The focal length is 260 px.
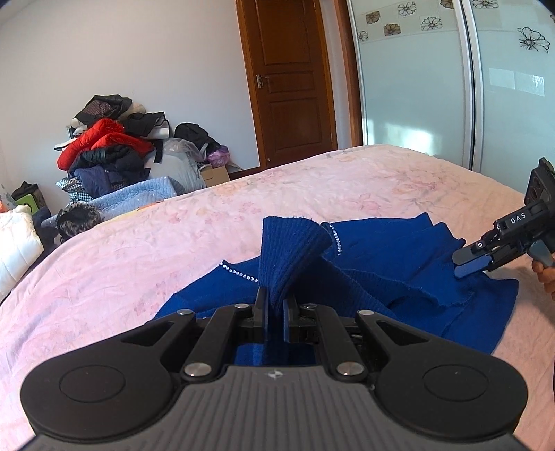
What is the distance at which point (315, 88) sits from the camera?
229.5 centimetres

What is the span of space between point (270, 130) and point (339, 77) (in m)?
0.88

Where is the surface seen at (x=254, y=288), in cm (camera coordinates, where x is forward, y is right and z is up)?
(33.9, -2.6, -7.6)

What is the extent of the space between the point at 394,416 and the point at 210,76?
2472 millimetres

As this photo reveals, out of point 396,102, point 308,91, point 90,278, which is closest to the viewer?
point 90,278

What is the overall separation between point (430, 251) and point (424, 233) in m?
0.04

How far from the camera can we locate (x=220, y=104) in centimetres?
213.0

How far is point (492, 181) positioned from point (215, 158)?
1937 mm

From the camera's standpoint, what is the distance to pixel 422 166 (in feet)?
2.13

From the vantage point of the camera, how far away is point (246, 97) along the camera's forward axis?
218.0 cm

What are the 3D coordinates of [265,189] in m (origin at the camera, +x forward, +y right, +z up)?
(0.653, -0.020, 0.104)

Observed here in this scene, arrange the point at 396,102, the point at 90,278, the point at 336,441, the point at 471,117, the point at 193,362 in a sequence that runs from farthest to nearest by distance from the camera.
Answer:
the point at 396,102, the point at 471,117, the point at 90,278, the point at 193,362, the point at 336,441

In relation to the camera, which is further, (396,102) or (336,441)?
(396,102)

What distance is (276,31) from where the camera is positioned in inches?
75.71

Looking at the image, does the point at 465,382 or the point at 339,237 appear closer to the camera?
the point at 465,382

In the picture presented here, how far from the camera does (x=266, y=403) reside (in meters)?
0.05

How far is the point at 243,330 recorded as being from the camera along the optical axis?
92 mm

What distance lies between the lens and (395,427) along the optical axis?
1.49 inches

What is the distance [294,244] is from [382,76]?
1395 millimetres

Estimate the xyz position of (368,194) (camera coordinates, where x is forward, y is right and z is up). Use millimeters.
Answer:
(548, 210, 80)

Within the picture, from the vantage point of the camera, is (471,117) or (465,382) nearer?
(465,382)

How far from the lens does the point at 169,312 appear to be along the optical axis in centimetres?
31.0

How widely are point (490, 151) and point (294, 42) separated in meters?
2.08
